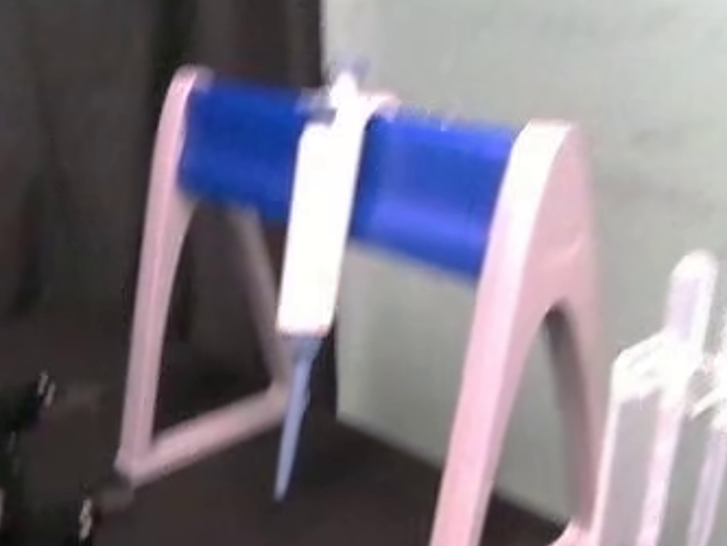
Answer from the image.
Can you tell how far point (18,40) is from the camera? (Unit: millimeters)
804
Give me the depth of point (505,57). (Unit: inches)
33.5
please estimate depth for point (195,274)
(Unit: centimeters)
98.3
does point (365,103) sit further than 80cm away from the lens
No
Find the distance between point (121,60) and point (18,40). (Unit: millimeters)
100
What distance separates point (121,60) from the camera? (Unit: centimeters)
86.5
